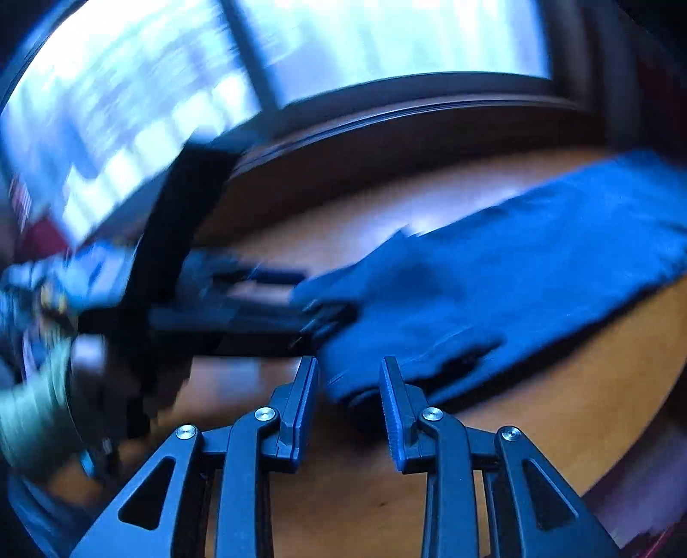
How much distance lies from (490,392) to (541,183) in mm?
276

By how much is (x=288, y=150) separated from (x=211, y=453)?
362 millimetres

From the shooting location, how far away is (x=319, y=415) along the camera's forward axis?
15.0cm

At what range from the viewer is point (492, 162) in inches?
11.73

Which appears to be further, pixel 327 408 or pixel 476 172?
pixel 476 172

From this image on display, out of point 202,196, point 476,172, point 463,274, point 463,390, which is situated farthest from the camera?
point 476,172

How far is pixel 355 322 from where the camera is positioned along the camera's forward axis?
162mm

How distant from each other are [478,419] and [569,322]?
0.290 feet

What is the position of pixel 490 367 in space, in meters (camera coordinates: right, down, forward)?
(0.082, 0.041, 0.128)

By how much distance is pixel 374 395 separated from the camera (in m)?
0.124

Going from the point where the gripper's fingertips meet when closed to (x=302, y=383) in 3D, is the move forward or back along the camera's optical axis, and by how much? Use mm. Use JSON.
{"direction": "back", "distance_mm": 35}

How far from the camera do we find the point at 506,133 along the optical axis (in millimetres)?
338

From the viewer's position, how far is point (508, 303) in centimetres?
15.5

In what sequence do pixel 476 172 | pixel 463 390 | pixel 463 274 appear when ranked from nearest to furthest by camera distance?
pixel 463 390 → pixel 463 274 → pixel 476 172

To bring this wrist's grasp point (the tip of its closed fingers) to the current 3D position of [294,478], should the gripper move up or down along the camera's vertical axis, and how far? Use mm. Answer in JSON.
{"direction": "down", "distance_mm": 72}

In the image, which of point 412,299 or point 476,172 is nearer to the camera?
point 412,299

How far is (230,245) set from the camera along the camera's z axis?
1.120ft

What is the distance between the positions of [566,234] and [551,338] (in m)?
0.118

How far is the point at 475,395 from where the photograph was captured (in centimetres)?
13.0

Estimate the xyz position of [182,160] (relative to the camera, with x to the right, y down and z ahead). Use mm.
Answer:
(-57, -47, 72)

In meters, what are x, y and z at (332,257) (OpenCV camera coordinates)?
(-0.010, -0.034, 0.249)

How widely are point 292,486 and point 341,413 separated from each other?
0.055m

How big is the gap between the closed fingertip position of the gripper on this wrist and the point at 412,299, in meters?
0.067

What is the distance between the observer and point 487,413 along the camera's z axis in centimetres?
12.1

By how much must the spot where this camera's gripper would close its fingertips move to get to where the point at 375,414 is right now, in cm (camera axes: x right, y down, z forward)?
(1.6, 2.8, 0.1)

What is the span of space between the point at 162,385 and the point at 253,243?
9.47 inches

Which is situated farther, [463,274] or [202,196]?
[463,274]
